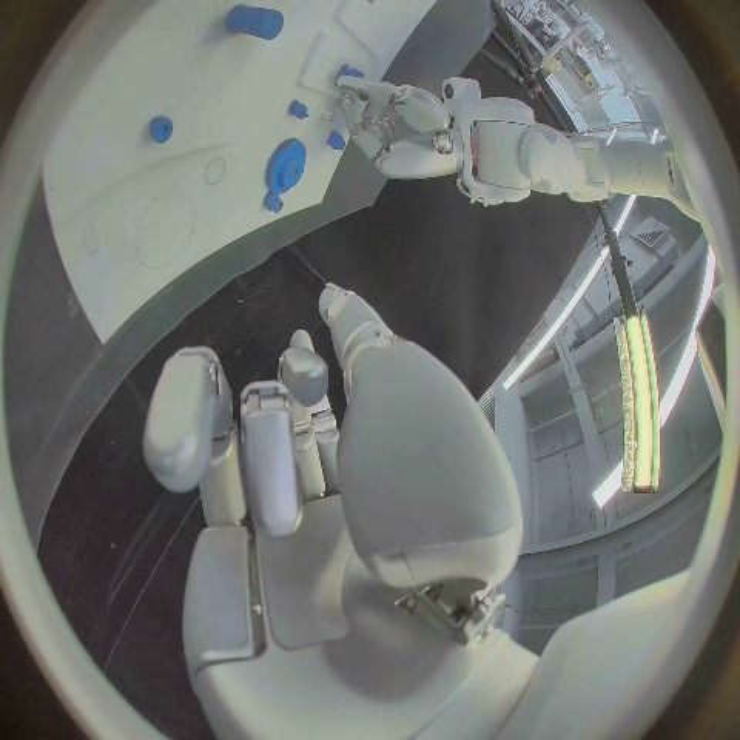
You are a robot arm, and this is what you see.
1. Pick the nearer of the spot at (x=335, y=258) and the spot at (x=524, y=483). Answer in JSON.
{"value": "spot at (x=335, y=258)"}
2. Pick the nearer of the spot at (x=415, y=205) and the spot at (x=409, y=285). Answer in JSON.
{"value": "spot at (x=415, y=205)"}
3. The spot at (x=523, y=333) — depth, in centimetres? Answer in JSON.
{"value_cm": 95.8}
4. What is the distance between the camera and the spot at (x=454, y=304), in centimetres? Answer in JSON.
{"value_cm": 97.8}
5. Quick check: how far is the spot at (x=454, y=304) from the spot at (x=415, y=205), in centimetres? Answer in JSON.
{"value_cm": 43.2}
6. Say the depth of the spot at (x=497, y=330). Use centimetres. Answer in JSON.
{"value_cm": 98.6}
